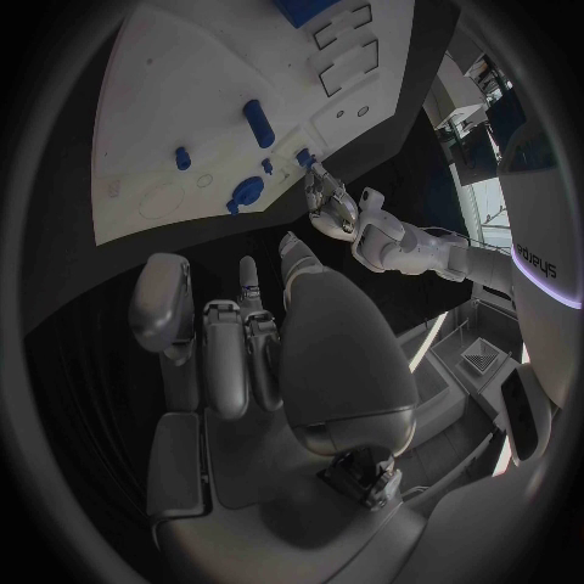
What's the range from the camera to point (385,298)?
About 117.6 centimetres.

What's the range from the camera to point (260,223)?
About 55.5 centimetres.

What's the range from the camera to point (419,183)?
About 95.2 centimetres.

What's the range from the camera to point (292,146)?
About 22.0 centimetres.

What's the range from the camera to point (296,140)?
About 20.9 centimetres.

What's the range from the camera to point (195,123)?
About 9.7 centimetres.

